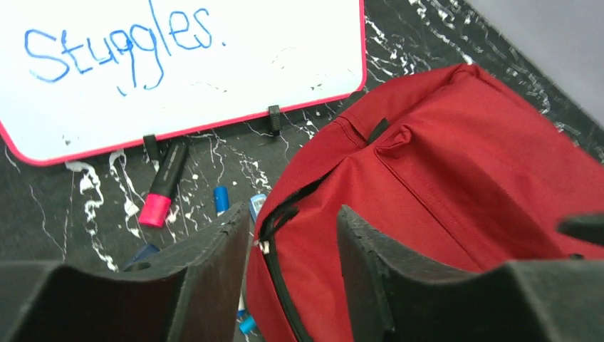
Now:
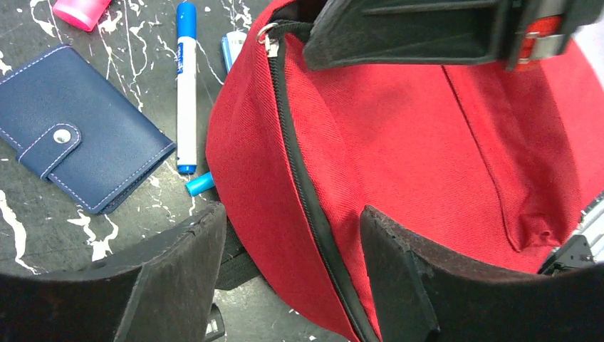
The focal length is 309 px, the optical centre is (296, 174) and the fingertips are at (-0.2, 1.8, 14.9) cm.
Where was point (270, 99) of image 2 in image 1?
[269, 282]
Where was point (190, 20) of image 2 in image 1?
[223, 198]
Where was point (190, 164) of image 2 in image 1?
[239, 311]
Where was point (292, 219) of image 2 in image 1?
out of view
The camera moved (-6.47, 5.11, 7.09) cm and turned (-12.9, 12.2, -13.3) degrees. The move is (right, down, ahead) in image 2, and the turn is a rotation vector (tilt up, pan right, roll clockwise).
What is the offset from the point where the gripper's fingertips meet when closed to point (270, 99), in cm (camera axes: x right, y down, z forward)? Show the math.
Match in image 1: (269, 282)
Lens distortion: small
With the camera's turn undone = (269, 282) rotated by (12.9, -12.2, 13.3) degrees = (187, 196)
Disparity in y = 196 - 99 = 97 px
Pixels from centre = 196 - 174 = 22 px
Depth = (focal length · move down - pixels from centre · move ahead) / disparity = (309 · 5.11 - 22 · 7.09) / 97 = (1578.99 - 155.98) / 97 = 1423.01 / 97 = 14.7 cm
Right of the camera = (x - centre x) · depth / focal length = (270 - 296) · 14.7 / 309 = -1.2 cm
Down from the camera = (y - centre y) · depth / focal length = (99 - 174) · 14.7 / 309 = -3.6 cm
From the fingertips = (right, down, depth) - fingertips = (-1.2, -3.6, 14.7) - (-0.2, 1.8, 14.9) = (-1.0, -5.4, -0.2) cm
Would the fingertips close on that exact spot? no
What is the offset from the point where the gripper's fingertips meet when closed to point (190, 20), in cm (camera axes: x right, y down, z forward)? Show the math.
Match in image 1: (223, 198)
Lens distortion: small
With the camera's turn undone = (223, 198) rotated by (12.9, -12.2, 13.3) degrees = (152, 100)
Disparity in y = 100 - 20 = 80 px
Pixels from centre = 100 - 174 = -74 px
Depth = (focal length · move down - pixels from centre · move ahead) / disparity = (309 · 5.11 - (-74) · 7.09) / 80 = (1578.99 - (-524.66)) / 80 = 2103.65 / 80 = 26.3 cm
Right of the camera ≈ -9.1 cm
Down from the camera ≈ -13.3 cm
From the fingertips = (right, down, depth) - fingertips = (-9.1, -13.3, 26.3) - (-0.2, 1.8, 14.9) = (-8.9, -15.1, 11.4) cm
Would the fingertips close on that exact spot? no
